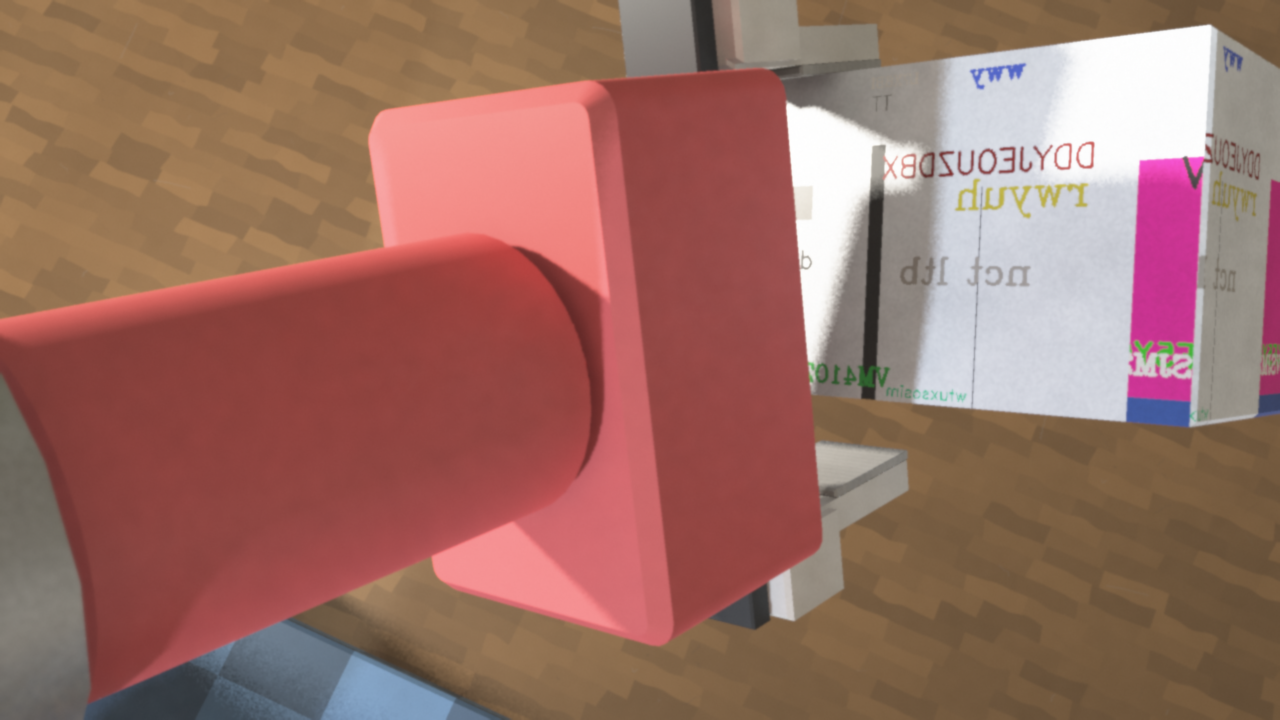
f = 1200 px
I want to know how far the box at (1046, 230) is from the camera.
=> 21.0 cm
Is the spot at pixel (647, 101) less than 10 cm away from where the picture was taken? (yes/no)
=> no
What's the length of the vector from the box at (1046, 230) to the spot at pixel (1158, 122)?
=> 2.5 cm
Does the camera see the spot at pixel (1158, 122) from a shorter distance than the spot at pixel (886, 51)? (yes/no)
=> yes
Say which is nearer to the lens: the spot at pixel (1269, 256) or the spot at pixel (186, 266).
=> the spot at pixel (1269, 256)
